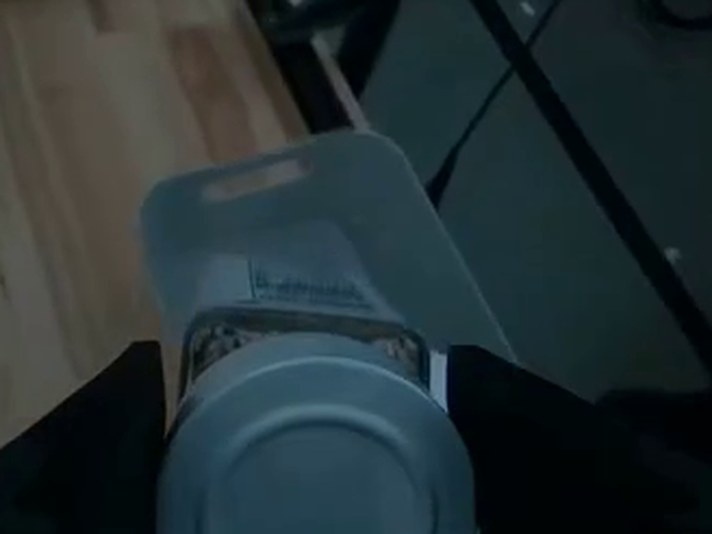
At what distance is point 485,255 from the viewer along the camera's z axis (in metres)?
1.517

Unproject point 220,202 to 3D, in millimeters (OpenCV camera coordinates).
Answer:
(-71, -33, 362)

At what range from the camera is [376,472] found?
0.305 ft

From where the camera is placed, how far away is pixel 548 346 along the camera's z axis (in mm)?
1462

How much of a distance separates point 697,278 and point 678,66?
0.633 meters

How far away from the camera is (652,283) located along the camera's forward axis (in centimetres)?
160.7

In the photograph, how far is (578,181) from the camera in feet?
5.507

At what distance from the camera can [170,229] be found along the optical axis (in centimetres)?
33.4

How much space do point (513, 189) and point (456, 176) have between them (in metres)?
0.130

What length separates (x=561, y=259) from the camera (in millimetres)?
1566

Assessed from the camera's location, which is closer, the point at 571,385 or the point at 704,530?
the point at 704,530

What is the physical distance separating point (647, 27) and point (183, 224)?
76.80 inches

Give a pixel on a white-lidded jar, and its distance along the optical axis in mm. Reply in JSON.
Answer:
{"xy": [309, 478], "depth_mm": 91}

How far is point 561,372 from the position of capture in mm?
1443

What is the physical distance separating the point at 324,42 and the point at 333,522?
422 millimetres

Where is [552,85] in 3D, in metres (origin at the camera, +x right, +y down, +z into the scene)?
(0.470, -0.442, 1.796)

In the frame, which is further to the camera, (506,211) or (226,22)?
(506,211)

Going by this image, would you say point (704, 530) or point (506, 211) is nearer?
point (704, 530)
